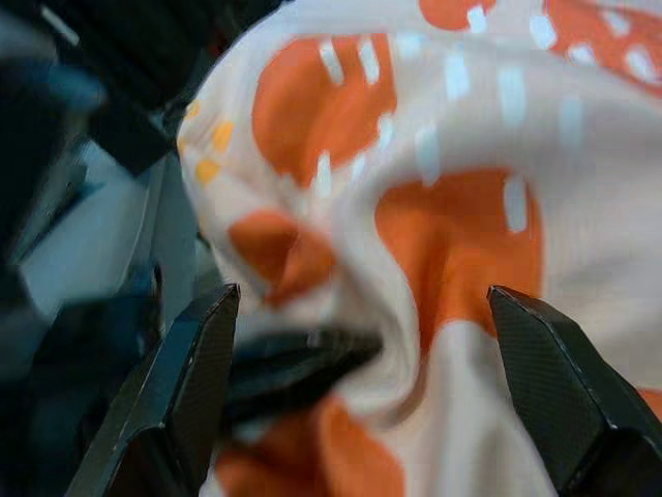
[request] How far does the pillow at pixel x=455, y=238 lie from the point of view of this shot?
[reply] The distance between the lens and the pillow at pixel x=455, y=238 is 0.115 m.
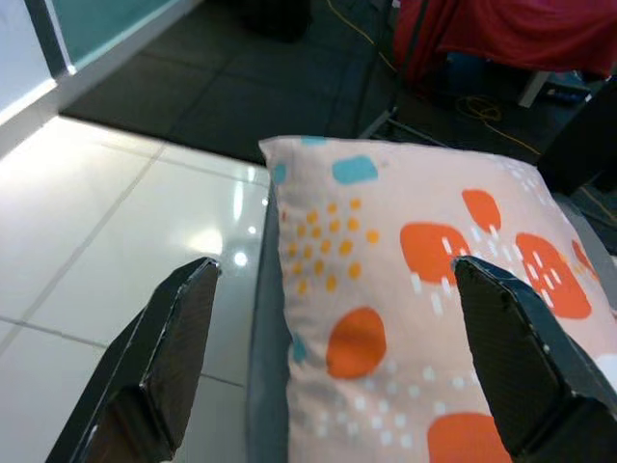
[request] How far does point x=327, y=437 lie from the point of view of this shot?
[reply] The distance between the lens and point x=327, y=437 is 0.303 m.
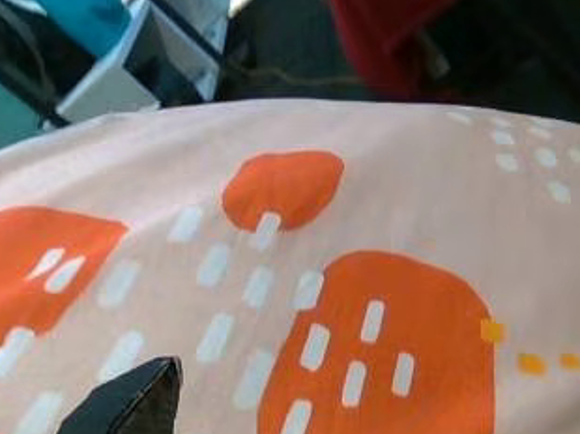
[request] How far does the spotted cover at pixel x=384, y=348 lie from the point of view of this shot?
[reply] The distance between the lens and the spotted cover at pixel x=384, y=348 is 0.229 m.
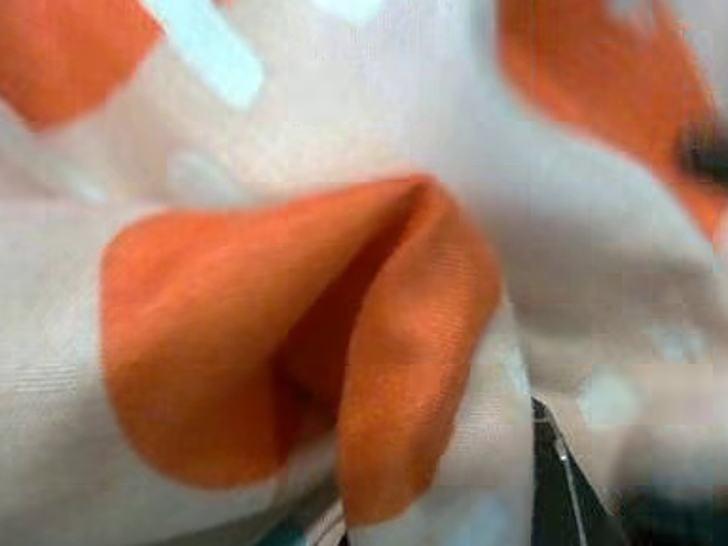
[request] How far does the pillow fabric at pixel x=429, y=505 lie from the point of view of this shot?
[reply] The distance between the lens and the pillow fabric at pixel x=429, y=505 is 0.062 m.
